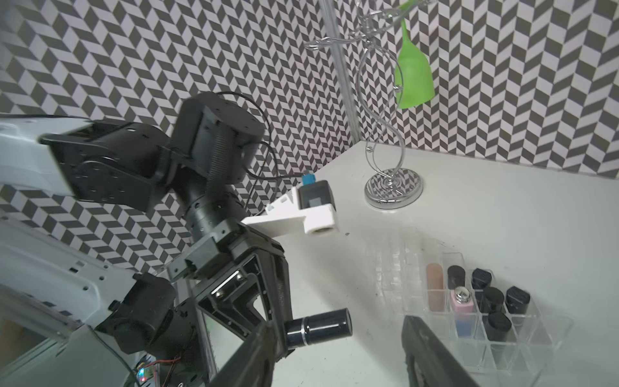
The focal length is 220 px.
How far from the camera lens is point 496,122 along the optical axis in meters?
0.50

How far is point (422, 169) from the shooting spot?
0.60m

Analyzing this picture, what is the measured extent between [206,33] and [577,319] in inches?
32.65

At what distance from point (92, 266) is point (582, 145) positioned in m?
0.85

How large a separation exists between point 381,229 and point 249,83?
1.711 ft

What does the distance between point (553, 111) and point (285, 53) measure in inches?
26.07

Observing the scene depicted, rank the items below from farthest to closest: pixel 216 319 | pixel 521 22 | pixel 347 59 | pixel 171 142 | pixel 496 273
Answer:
pixel 347 59
pixel 521 22
pixel 496 273
pixel 171 142
pixel 216 319

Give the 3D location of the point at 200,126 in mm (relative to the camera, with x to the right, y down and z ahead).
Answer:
(-114, -65, 194)

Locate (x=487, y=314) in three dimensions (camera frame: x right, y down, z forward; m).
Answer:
(0.171, 0.111, 0.231)

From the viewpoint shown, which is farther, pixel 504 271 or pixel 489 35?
pixel 489 35

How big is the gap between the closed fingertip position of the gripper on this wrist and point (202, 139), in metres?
0.19

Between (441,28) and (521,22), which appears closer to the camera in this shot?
(521,22)

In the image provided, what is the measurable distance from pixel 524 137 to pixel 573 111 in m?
0.08

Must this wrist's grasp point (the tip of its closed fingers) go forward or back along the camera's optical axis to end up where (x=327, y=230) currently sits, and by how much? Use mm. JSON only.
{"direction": "forward", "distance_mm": 98}

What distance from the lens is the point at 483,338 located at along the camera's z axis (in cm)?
23.5

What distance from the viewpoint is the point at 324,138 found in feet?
2.74

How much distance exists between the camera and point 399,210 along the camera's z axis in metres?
0.50

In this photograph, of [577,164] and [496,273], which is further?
[577,164]

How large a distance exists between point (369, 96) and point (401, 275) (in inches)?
23.18

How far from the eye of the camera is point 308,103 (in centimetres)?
75.0

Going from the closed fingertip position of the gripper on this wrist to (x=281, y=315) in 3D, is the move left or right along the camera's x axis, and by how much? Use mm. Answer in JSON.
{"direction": "left", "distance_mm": 41}

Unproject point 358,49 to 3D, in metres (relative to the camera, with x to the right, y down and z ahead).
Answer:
(0.103, -0.453, 0.682)

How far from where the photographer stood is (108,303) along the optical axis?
0.30 m

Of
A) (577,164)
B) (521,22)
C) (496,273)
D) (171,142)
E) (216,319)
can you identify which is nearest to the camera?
(216,319)

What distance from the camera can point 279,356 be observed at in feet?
0.53

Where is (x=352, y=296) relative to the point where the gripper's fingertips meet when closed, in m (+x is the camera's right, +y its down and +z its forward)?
(0.039, 0.099, 0.277)

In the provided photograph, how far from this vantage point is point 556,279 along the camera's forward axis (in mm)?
304
